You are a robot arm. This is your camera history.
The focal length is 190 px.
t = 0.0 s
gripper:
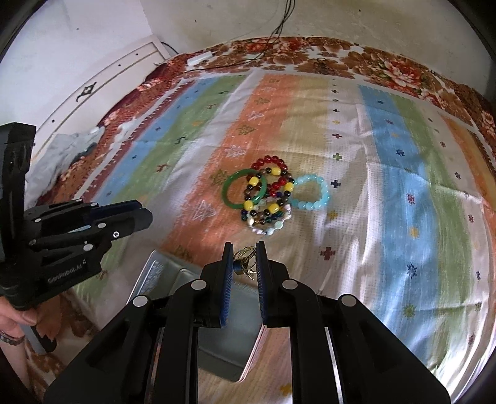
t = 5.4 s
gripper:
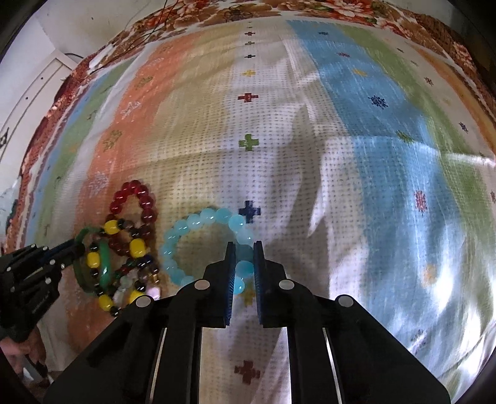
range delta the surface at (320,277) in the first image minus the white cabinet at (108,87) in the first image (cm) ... -46.7
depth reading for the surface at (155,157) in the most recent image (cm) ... 16.7
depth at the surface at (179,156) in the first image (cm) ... 37.3
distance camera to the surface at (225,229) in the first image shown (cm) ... 26.5
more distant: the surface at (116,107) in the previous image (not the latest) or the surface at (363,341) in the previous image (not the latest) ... surface at (116,107) in the previous image (not the latest)
